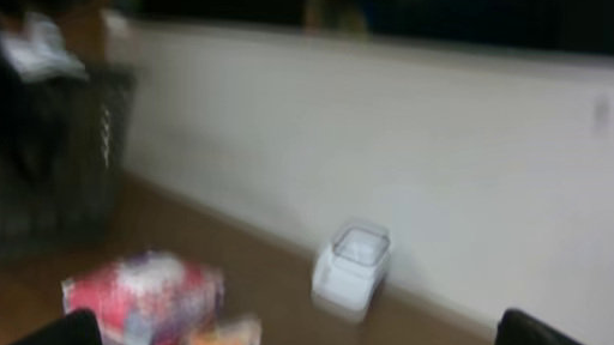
### Which of the surface at (336, 10) and the surface at (530, 42) is at the greater distance from the camera? Answer in JSON.
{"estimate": "surface at (336, 10)"}

### Give me the depth of the surface at (461, 82). Answer in cm. Answer in JSON.
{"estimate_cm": 60.6}

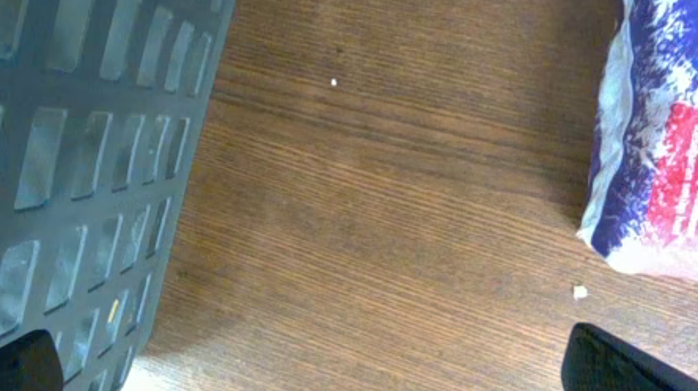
### Which of the surface at (117, 236) and the surface at (143, 313) is at the greater distance from the camera? Answer in JSON.
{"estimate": "surface at (143, 313)"}

### Give me the depth of the surface at (363, 145). Answer in cm. Answer in JSON.
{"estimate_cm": 25.8}

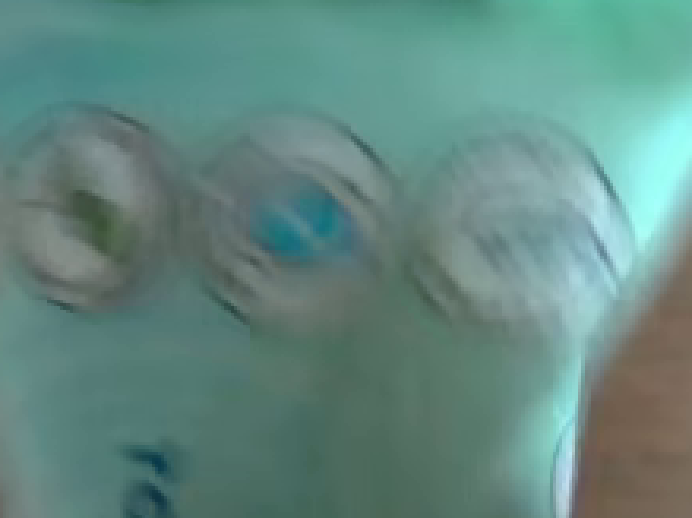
### Give me the depth of the surface at (336, 30). Answer in cm. Answer in JSON.
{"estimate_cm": 9.6}

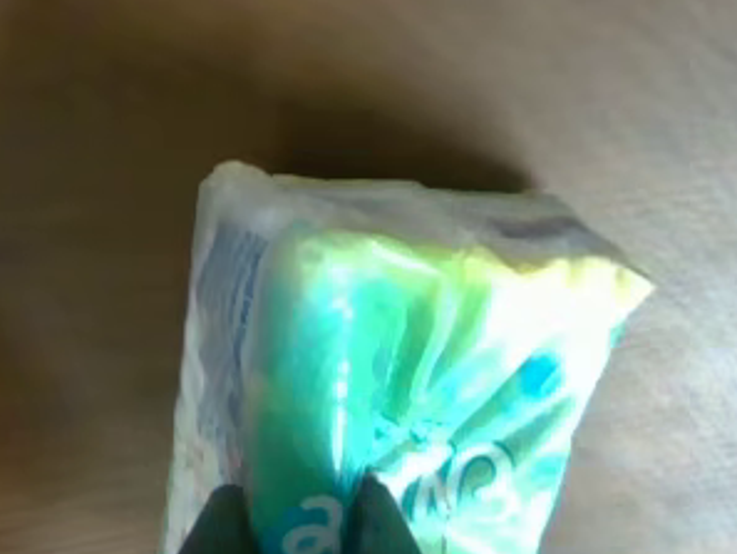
### Give me the depth of the surface at (222, 13). Answer in cm. Answer in JSON.
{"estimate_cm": 10.0}

